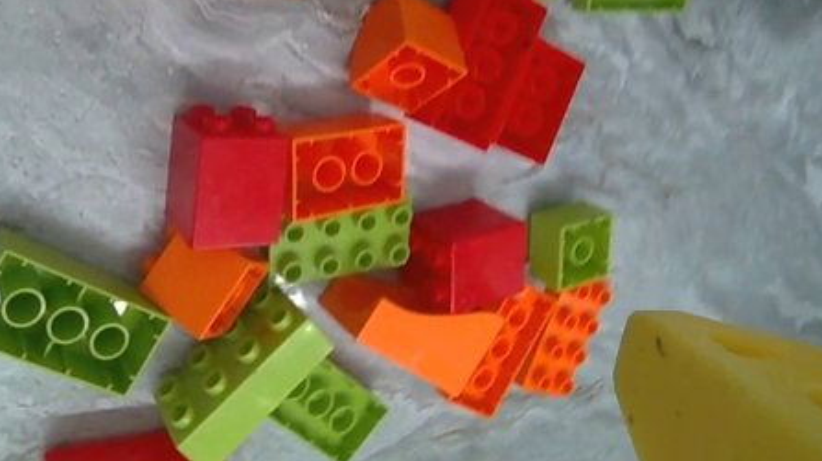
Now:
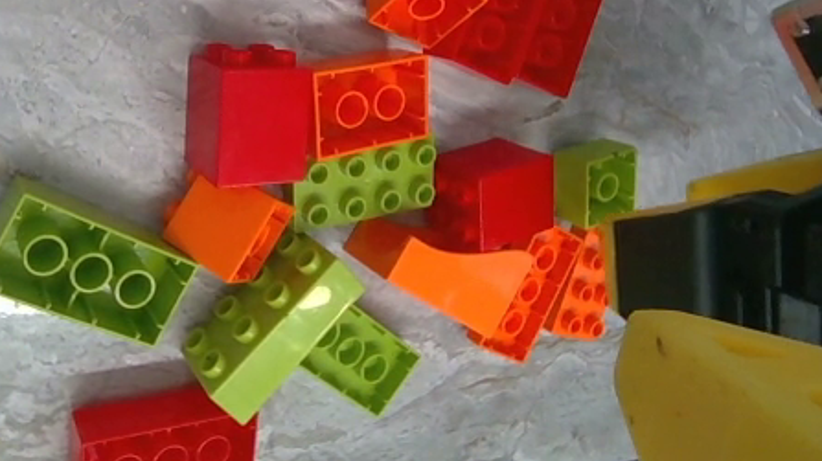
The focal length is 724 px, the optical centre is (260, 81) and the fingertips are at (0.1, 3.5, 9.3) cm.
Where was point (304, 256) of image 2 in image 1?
[276, 313]
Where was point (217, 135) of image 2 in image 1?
[195, 197]
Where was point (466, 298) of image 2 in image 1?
[434, 356]
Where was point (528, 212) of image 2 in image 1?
[500, 274]
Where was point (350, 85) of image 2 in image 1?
[328, 150]
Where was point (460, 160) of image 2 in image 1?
[436, 221]
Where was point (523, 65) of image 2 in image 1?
[502, 131]
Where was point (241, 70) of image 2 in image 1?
[221, 137]
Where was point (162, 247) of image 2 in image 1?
[138, 301]
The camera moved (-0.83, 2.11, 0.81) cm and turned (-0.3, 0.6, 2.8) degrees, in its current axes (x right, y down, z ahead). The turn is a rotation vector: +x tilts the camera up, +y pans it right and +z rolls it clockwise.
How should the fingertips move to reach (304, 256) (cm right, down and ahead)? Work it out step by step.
In image 1: (276, 313)
Lens distortion: small
Without the rotation = (276, 313) rotated by (0.3, -0.6, -2.8) degrees = (280, 308)
Parallax in y = 308 − 256 = 52 px
Pixels from centre = 308 − 81 = 227 px
Depth = (focal length × move down − pixels from centre × move ahead) ÷ parallax = (724 × 2.11 − 227 × 0.81) ÷ 52 = (1527.64 − 183.87) ÷ 52 = 1343.77 ÷ 52 = 25.8 cm
Right of the camera = (x − centre x) × depth ÷ focal length = (304 − 260) × 25.8 ÷ 724 = 1.6 cm
Down from the camera = (y − centre y) × depth ÷ focal length = (256 − 81) × 25.8 ÷ 724 = 6.2 cm
From the fingertips = (right, down, depth) − fingertips = (1.6, 6.2, 25.8) − (0.1, 3.5, 9.3) = (1.5, 2.7, 16.5) cm
Would the fingertips close on that exact spot? no
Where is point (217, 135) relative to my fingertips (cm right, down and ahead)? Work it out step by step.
In image 1: (195, 197)
Lens distortion: small
Without the rotation = (195, 197) rotated by (0.3, -0.6, -2.8) degrees = (193, 196)
Parallax in y = 196 − 135 = 61 px
Pixels from centre = 196 − 81 = 115 px
Depth = (focal length × move down − pixels from centre × move ahead) ÷ parallax = (724 × 2.11 − 115 × 0.81) ÷ 61 = (1527.64 − 93.15) ÷ 61 = 1434.49 ÷ 61 = 23.5 cm
Right of the camera = (x − centre x) × depth ÷ focal length = (217 − 260) × 23.5 ÷ 724 = -1.4 cm
Down from the camera = (y − centre y) × depth ÷ focal length = (135 − 81) × 23.5 ÷ 724 = 1.8 cm
From the fingertips = (right, down, depth) − fingertips = (-1.4, 1.8, 23.5) − (0.1, 3.5, 9.3) = (-1.5, -1.7, 14.2) cm
Would the fingertips close on that exact spot? no
